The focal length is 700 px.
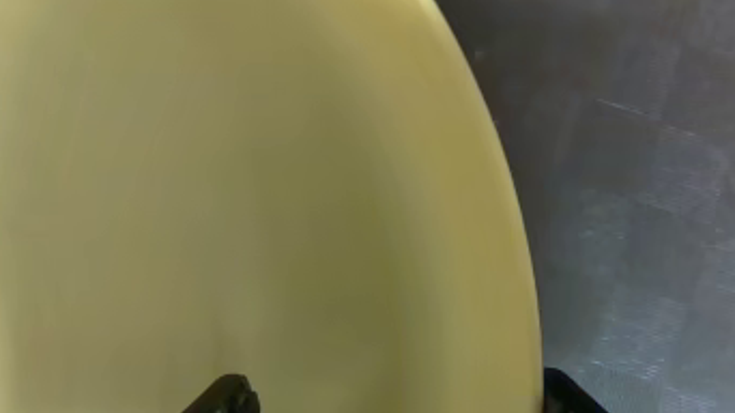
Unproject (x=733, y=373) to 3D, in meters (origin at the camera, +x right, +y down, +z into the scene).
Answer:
(0.057, 0.026, 0.108)

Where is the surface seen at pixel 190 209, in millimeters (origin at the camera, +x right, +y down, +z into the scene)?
(-25, 0, 100)

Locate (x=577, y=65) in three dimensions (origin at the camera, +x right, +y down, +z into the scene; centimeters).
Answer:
(3.2, -2.2, 10.5)

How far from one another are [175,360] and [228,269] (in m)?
0.015

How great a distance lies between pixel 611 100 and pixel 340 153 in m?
0.043

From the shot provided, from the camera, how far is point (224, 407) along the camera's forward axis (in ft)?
0.277

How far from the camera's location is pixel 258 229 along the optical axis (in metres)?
0.099

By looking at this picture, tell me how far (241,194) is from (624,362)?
63 mm

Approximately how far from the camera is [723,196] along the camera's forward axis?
10.7 centimetres

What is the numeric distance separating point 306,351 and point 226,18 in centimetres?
4.8

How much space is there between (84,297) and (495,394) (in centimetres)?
5.9

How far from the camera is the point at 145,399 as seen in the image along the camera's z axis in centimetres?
10.2

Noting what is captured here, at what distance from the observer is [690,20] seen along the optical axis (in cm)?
10.5

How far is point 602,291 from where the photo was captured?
0.107 metres

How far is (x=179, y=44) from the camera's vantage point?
97 mm

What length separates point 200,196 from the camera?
3.91 inches

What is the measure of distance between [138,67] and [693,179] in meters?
0.084

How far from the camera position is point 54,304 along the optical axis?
102 mm
